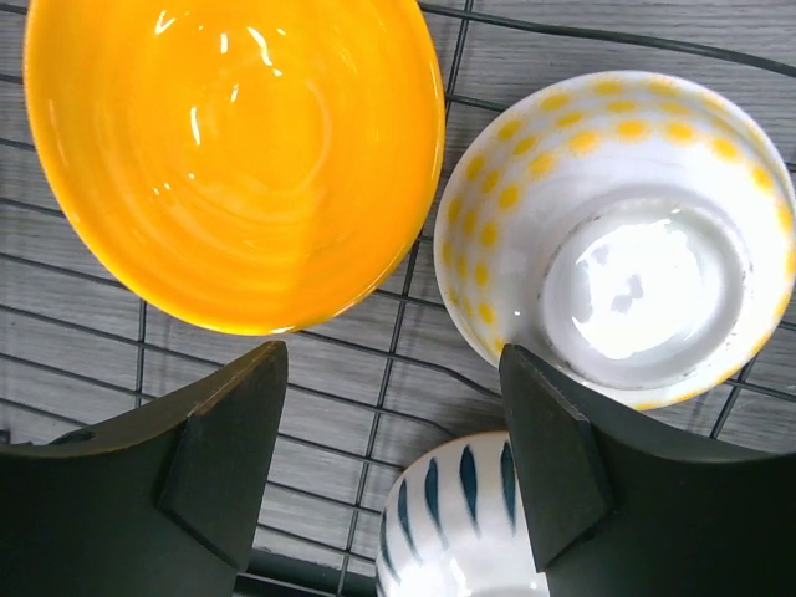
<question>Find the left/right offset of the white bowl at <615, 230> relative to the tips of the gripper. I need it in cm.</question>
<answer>The left-right offset of the white bowl at <615, 230> with respect to the end effector is 5.7 cm to the right.</answer>
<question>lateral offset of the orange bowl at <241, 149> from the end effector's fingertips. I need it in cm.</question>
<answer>In the left-right direction, the orange bowl at <241, 149> is displaced from the claw by 5.6 cm to the left.</answer>
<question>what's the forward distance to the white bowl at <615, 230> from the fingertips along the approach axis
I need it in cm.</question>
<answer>The forward offset of the white bowl at <615, 230> from the gripper's fingertips along the approach axis is 1.0 cm.</answer>
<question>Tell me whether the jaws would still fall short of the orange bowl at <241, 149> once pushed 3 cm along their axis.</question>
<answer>Yep</answer>
